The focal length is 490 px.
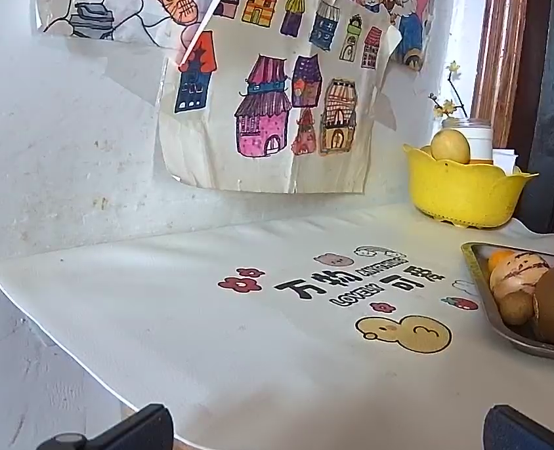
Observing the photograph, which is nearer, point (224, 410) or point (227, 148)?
point (224, 410)

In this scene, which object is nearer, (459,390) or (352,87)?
(459,390)

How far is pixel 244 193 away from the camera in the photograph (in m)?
0.54

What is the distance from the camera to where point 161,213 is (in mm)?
459

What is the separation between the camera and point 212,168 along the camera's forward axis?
472 mm

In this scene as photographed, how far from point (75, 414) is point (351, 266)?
29.9cm

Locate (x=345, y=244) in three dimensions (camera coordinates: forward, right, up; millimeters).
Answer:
(519, 73, -21)

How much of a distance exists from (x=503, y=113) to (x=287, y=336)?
68.5 cm

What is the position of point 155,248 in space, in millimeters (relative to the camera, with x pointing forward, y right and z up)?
(413, -105, -18)

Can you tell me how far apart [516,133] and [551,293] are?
0.76 metres

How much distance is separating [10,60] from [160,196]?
0.20 metres

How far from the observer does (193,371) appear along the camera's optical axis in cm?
23.3

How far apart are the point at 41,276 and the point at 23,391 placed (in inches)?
5.09

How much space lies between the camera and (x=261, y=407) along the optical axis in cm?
21.0

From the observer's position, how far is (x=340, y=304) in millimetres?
346

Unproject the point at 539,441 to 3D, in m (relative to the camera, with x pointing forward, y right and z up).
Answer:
(0.092, 0.060, -0.049)

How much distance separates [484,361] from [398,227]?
0.37 meters

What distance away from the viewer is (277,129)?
54.5cm

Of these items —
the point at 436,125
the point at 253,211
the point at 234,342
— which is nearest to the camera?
the point at 234,342

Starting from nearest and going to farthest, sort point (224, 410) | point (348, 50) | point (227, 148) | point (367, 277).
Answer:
point (224, 410) → point (367, 277) → point (227, 148) → point (348, 50)

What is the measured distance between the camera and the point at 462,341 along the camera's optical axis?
302mm

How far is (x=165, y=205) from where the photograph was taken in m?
0.46
